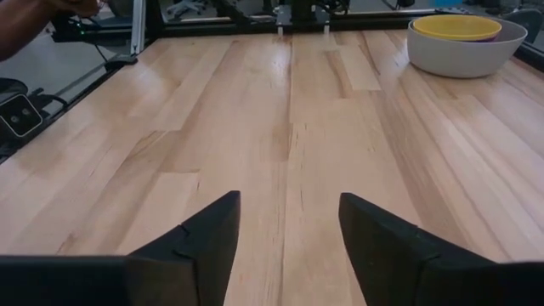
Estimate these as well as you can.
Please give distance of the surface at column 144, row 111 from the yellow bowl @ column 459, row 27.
approximately 0.520 meters
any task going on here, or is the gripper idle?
No clear task; gripper is open and empty
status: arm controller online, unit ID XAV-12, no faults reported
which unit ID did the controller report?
XAV-12
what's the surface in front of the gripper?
a light wooden tabletop
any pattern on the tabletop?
It has long strips in lighter and darker tones running away from the camera.
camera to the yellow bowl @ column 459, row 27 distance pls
approximately 0.451 meters
